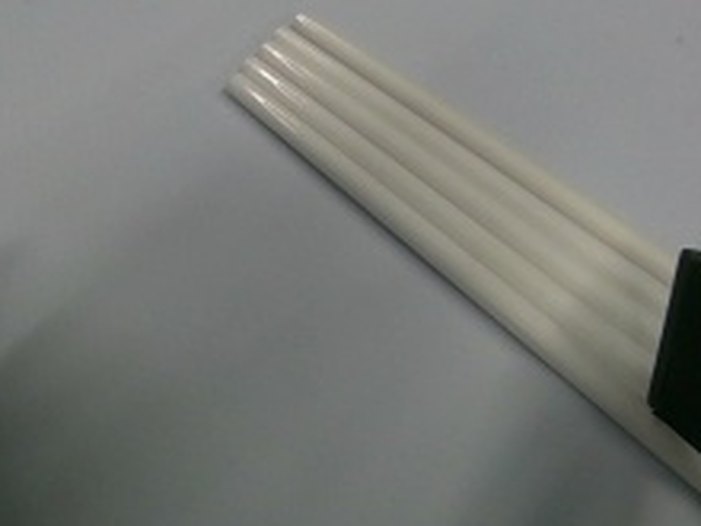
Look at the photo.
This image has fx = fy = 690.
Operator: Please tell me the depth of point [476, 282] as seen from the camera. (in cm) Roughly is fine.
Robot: 11 cm.
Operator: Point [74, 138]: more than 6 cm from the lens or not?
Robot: Yes.
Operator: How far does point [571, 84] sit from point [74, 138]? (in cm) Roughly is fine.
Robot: 9 cm.
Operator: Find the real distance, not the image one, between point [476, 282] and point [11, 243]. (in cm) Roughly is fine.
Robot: 7 cm.
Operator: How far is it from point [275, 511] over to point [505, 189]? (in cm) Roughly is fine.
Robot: 6 cm.
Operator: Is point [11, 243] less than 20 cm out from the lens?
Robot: Yes.
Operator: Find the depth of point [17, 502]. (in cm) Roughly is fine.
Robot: 9 cm.
